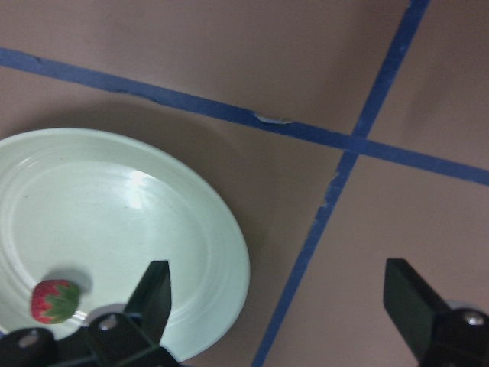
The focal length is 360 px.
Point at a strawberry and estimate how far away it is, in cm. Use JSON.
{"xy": [55, 300], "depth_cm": 24.5}
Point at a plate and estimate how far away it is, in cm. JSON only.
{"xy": [97, 204], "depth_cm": 22.6}
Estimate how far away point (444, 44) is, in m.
0.190
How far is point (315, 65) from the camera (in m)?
0.195
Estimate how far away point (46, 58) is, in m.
0.192
